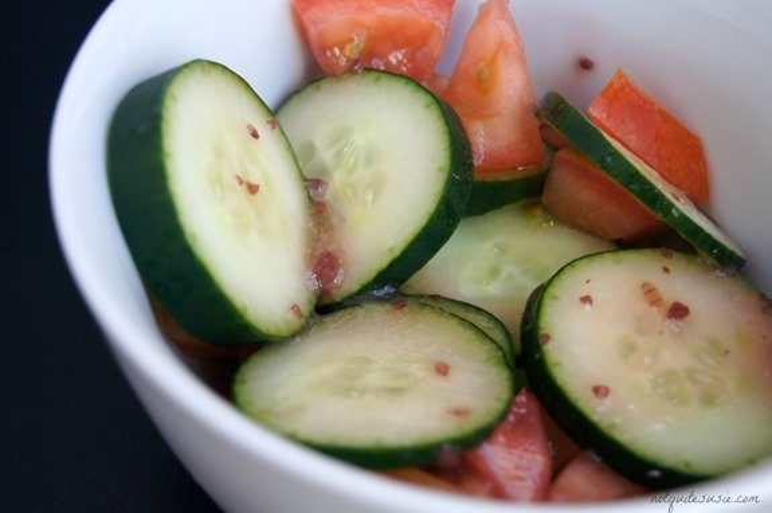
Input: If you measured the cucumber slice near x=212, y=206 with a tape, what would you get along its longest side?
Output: 4.2 cm.
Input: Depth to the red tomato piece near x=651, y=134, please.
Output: 26.1 cm.
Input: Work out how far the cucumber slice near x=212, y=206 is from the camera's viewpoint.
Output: 21.1 cm.
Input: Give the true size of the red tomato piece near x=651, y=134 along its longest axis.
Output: 2.7 cm.
